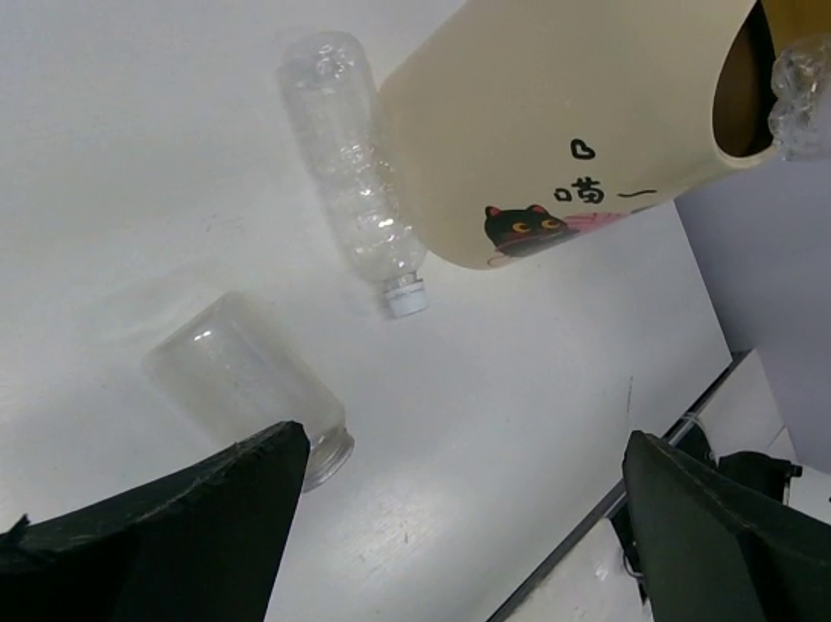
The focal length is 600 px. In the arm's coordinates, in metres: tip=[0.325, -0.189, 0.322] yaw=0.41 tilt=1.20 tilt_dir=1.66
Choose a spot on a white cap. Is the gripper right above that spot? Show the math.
White cap: pixel (407, 300)
Where the gripper would land: (189, 469)
Offset right in the picture ≈ 0.130 m
Offset up in the picture ≈ 0.129 m
Picture right, in the arm's axes = (cos(yaw), sin(yaw)) = (cos(0.41), sin(0.41)) = (0.917, 0.399)
Picture up, in the arm's axes = (-sin(yaw), cos(yaw)) = (-0.399, 0.917)
Move = offset right × picture right + offset up × picture up = 0.130 × (0.917, 0.399) + 0.129 × (-0.399, 0.917) = (0.068, 0.170) m
New position = tip + move = (0.325, -0.189) + (0.068, 0.170) = (0.393, -0.019) m
Length of the move = √(0.068² + 0.170²) = 0.183 m
Lined up (within 0.02 m)? 0.183 ≥ 0.02, so no
